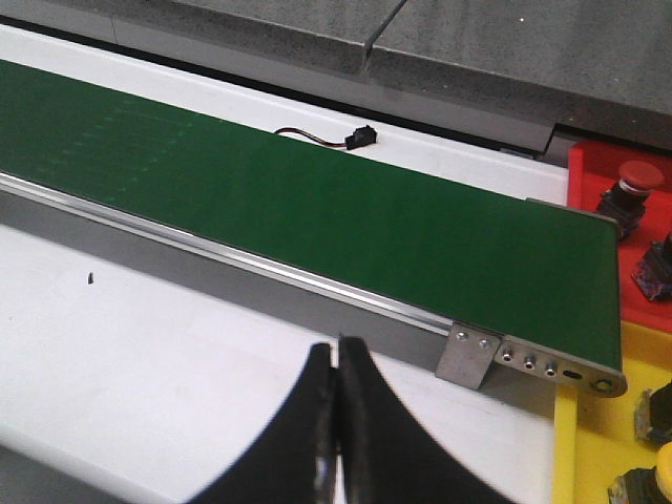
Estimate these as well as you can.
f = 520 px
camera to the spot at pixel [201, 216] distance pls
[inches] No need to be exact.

Around 16 in

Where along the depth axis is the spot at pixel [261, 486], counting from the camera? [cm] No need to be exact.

Around 6 cm

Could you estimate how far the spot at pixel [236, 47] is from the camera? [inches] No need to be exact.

Around 26 in

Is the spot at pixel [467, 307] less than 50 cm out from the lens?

Yes

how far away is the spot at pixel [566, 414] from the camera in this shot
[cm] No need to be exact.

Around 35 cm

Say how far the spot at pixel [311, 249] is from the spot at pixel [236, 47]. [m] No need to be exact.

Around 0.37 m

